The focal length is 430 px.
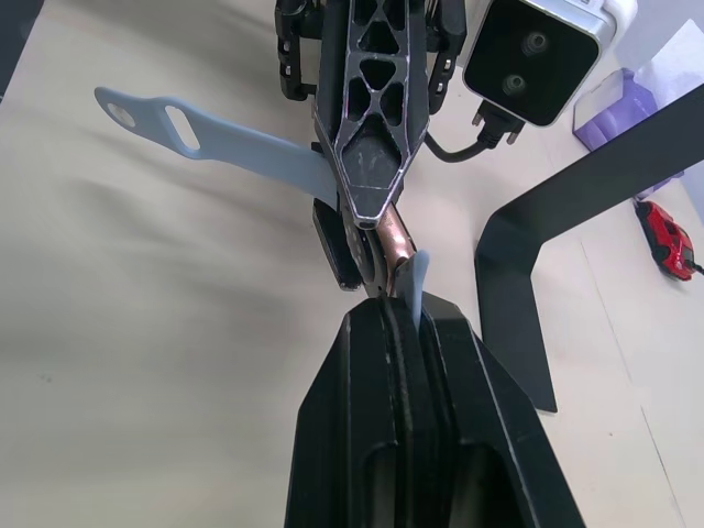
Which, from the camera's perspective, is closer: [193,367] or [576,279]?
[193,367]

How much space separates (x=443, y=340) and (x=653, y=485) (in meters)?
0.29

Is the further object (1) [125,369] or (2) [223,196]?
(2) [223,196]

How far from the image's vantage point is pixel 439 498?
0.06 meters

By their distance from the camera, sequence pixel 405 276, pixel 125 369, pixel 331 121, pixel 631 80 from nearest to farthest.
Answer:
pixel 405 276
pixel 331 121
pixel 125 369
pixel 631 80

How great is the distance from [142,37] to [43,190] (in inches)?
3.87

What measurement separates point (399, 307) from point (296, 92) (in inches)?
4.39

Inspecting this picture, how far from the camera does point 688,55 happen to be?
1.480ft

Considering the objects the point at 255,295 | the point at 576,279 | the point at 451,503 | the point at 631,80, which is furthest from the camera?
the point at 631,80

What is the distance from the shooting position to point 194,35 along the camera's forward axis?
22.3 centimetres

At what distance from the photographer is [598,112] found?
460 millimetres

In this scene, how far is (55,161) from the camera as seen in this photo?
15.6 cm

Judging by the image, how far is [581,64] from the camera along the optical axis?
0.14m

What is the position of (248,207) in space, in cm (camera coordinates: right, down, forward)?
(-4.3, -2.3, 19.0)

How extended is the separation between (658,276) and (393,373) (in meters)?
0.48

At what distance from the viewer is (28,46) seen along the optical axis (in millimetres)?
170

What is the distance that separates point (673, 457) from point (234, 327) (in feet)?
1.04

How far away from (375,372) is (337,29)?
87mm

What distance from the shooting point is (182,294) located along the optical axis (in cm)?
15.7

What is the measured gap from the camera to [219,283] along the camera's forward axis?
167 millimetres

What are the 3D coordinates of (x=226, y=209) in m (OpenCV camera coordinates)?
(-0.051, -0.021, 0.183)

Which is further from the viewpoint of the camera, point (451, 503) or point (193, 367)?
point (193, 367)

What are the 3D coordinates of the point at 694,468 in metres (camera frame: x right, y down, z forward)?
(0.246, 0.147, 0.300)
